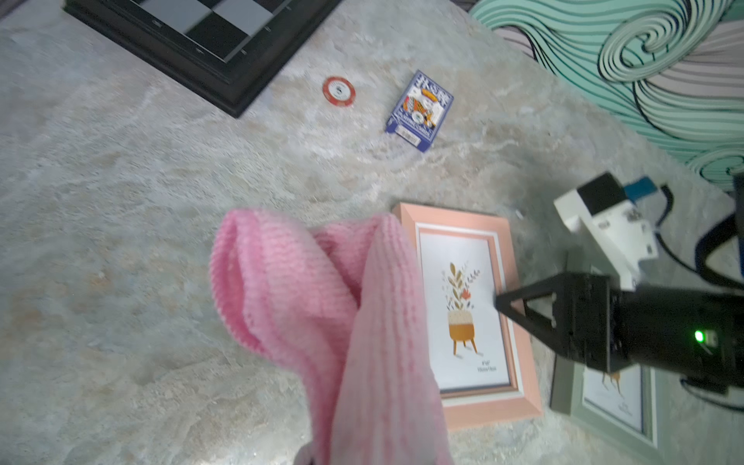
The poker chip at 339,92: how wide?
(A) 3.8 cm
(B) 6.0 cm
=> A
How much distance separates the camera from the chessboard at 221,45?
(A) 96.0 cm
(B) 24.1 cm
(C) 48.1 cm
=> B
Taking depth into account, what's the distance between the poker chip at 339,92 and the chessboard at 221,45?
(A) 3.3 cm
(B) 12.3 cm
(C) 5.1 cm
(D) 8.0 cm
=> B
